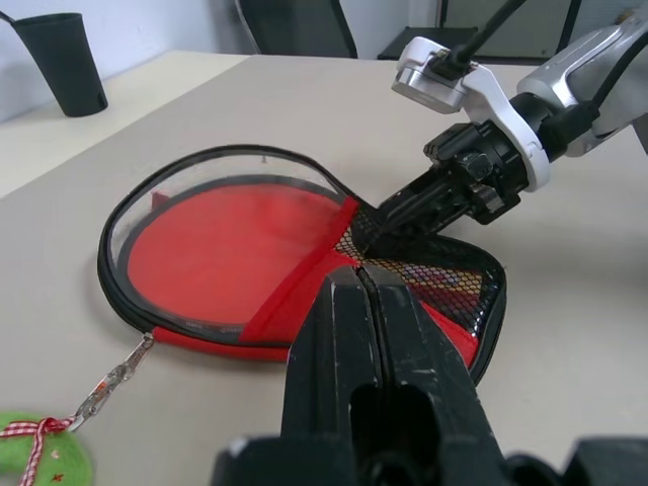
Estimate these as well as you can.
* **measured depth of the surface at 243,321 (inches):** 9
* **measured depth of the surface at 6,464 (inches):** 7
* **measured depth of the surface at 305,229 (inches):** 12
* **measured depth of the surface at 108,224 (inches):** 12
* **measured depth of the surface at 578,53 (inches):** 9
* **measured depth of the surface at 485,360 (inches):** 8
